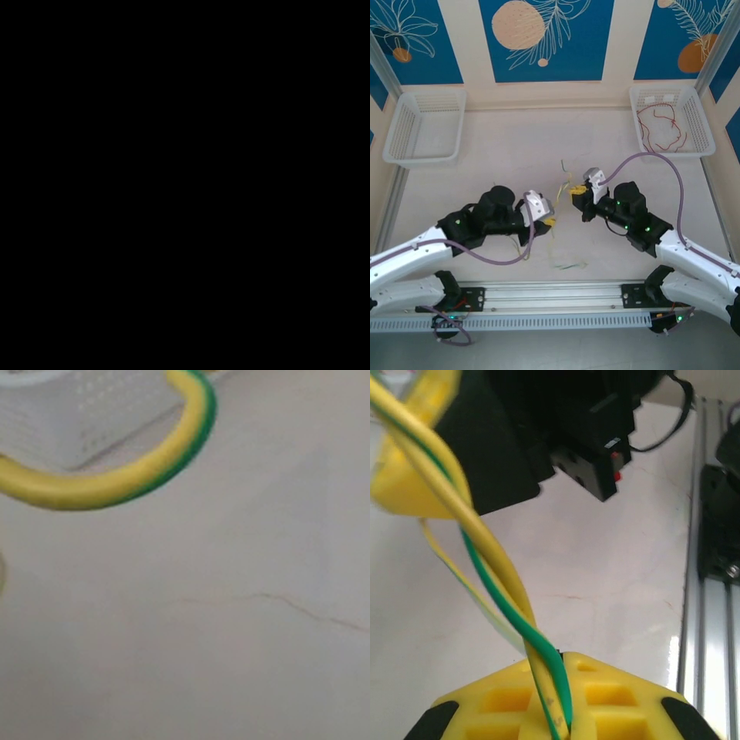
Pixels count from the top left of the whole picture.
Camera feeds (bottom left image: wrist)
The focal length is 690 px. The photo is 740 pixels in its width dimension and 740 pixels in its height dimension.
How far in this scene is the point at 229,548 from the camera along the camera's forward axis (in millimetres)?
472

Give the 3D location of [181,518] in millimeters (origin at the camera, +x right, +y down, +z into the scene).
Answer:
(-3, -26, 508)

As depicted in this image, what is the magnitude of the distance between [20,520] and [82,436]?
8.5 centimetres

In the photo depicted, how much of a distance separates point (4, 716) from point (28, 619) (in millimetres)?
81

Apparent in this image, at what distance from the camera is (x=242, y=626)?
0.411 metres

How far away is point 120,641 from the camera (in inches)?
16.36

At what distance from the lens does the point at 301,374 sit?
0.662 m

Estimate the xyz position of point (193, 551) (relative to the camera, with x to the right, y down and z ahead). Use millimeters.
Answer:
(5, -2, 474)

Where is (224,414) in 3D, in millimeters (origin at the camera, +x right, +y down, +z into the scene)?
(34, -124, 623)

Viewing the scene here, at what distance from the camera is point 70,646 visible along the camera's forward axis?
418 millimetres

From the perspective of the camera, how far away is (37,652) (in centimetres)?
41.9

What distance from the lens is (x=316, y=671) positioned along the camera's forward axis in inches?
14.81

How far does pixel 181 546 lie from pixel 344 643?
0.142 m

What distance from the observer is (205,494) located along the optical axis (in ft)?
1.732

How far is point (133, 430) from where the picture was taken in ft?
1.981
